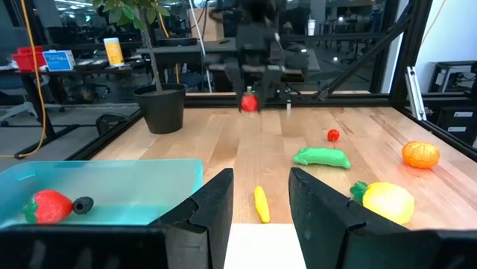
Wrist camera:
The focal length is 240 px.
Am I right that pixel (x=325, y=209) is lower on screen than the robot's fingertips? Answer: Yes
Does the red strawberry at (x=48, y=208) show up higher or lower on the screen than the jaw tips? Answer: Lower
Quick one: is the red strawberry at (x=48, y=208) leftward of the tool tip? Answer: Yes
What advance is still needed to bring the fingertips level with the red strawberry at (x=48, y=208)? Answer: 5.8 inches
